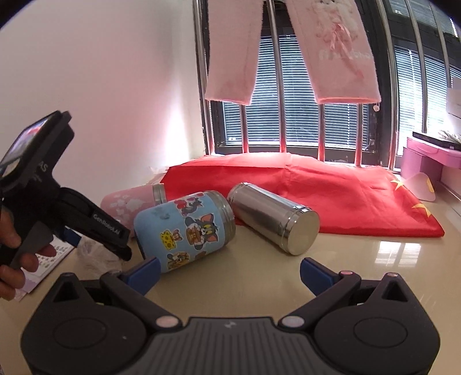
Passing an item from the spot of the blue cup to the spot of the steel flask, which image direction does it move: left or right? right
If the camera were centred on the steel flask and should pan to centre the blue cup, which pan direction would be an error, right or left? right
